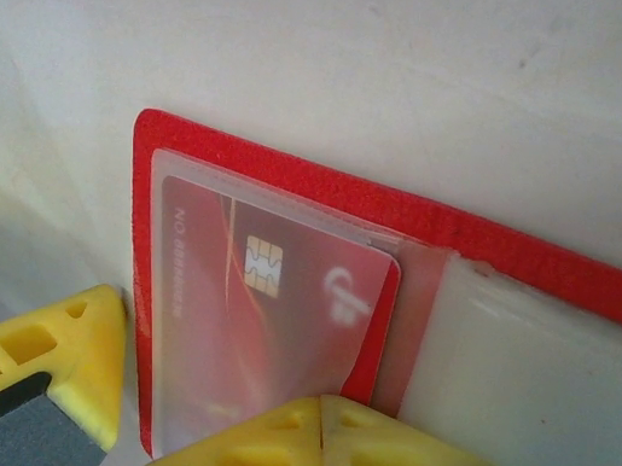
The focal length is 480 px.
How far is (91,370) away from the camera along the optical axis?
11.0 cm

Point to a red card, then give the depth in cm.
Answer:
[274,306], 9.7 cm

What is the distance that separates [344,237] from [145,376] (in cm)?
8.3

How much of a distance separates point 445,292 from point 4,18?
0.140 m

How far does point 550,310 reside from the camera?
0.222 ft

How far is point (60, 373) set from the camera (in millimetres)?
101

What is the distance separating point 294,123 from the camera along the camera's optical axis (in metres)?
0.086

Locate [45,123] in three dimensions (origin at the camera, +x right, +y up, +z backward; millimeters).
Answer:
(-75, 31, -136)

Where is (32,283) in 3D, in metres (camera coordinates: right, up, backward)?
(-0.100, -0.018, -0.168)

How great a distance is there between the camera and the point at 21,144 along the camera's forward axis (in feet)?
0.482

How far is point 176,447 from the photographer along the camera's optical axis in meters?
0.136

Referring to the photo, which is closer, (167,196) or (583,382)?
(583,382)

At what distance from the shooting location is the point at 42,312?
11.6cm

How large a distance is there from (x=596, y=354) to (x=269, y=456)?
50 millimetres

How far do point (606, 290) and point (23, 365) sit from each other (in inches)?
4.35

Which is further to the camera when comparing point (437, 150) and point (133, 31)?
point (133, 31)

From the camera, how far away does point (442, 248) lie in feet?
0.240

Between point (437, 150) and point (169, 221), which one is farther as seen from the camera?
point (169, 221)
